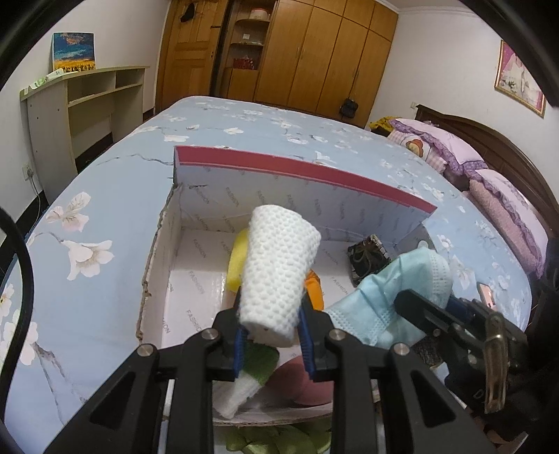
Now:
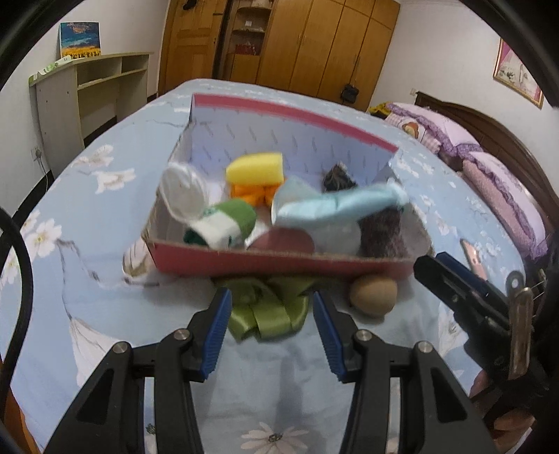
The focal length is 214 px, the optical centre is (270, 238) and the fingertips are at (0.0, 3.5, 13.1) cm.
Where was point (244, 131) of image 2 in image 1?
[251, 196]
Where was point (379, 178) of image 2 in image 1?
[408, 239]
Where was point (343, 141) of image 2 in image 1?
[377, 204]
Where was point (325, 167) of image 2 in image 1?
[350, 232]
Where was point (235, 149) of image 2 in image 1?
[239, 219]
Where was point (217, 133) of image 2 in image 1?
[213, 199]
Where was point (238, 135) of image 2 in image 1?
[243, 201]
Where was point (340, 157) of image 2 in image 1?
[370, 222]
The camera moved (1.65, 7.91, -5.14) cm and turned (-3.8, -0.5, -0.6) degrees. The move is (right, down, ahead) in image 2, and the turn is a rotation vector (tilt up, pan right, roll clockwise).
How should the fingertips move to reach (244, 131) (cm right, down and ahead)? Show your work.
Same point in image 1: (251, 196)
Lens distortion: too large to triangulate
Depth by eye: about 23.0 cm
Right of the camera: about -3.0 cm
Down from the camera: about -12.7 cm
Offset = (right, down, depth) - fingertips = (-3.0, -12.7, 23.0) - (0.0, 3.5, 13.1) = (-3.0, -16.2, 9.9) cm
Between the fingers? no
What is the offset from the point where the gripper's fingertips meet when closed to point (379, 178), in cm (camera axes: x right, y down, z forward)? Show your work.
Same point in image 1: (408, 239)
Lens distortion: too large to triangulate
Depth by eye: about 28.6 cm
Right of the camera: about 16.6 cm
Down from the camera: about -9.1 cm
Offset = (right, down, depth) - fingertips = (16.6, -9.1, 28.6) - (0.0, 3.5, 13.1) = (16.6, -12.6, 15.5) cm
Between the fingers? no
